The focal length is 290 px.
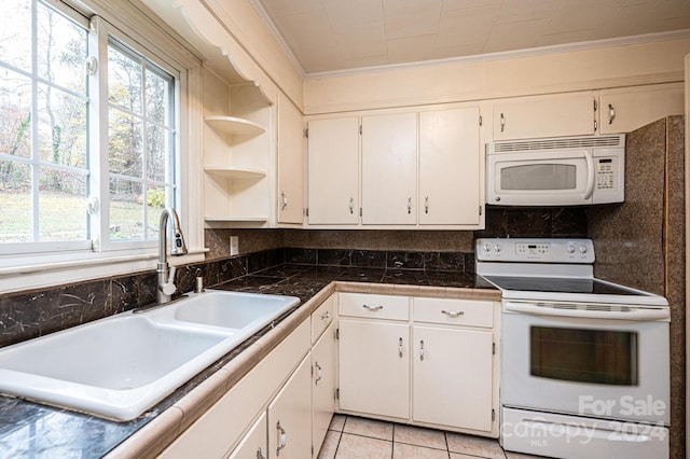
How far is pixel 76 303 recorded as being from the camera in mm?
957

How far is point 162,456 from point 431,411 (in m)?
1.54

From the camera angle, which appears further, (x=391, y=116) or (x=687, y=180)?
(x=391, y=116)

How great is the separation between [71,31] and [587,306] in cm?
244

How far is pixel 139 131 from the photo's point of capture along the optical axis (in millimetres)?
1259

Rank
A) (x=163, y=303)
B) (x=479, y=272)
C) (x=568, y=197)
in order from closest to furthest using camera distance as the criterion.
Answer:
(x=163, y=303)
(x=568, y=197)
(x=479, y=272)

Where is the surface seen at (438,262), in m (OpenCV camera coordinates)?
(0.70, 0.25, 2.19)

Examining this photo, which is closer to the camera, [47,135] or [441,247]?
[47,135]

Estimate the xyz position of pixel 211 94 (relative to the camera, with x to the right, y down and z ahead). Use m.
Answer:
(-0.73, -0.74, 1.60)

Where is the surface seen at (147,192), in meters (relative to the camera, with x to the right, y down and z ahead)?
(-0.88, -0.17, 1.30)

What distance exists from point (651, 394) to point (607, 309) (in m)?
0.45

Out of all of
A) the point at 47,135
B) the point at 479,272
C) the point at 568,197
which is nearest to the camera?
the point at 47,135

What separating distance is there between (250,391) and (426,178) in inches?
63.9

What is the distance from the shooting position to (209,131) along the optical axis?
159 cm

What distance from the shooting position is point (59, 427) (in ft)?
1.59

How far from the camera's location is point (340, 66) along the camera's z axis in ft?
6.65

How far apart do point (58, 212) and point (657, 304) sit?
2497 millimetres

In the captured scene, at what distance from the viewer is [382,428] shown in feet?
5.67

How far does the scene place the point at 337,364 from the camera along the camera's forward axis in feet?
5.78

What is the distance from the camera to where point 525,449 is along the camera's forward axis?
1516mm

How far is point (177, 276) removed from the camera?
4.47 ft

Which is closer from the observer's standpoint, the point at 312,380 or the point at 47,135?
the point at 47,135

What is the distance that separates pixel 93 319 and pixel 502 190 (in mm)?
2095
